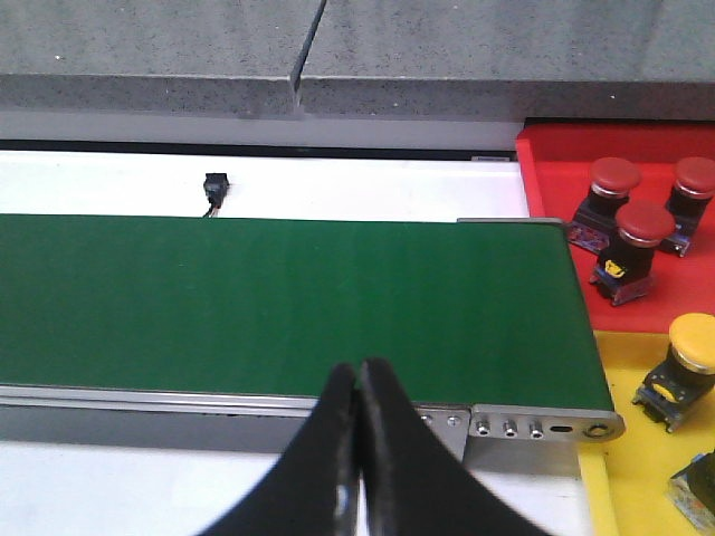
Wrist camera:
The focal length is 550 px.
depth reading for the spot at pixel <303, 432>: 8.5 cm
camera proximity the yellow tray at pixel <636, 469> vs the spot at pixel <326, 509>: the spot at pixel <326, 509>
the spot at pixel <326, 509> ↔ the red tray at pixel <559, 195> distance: 50.7 cm
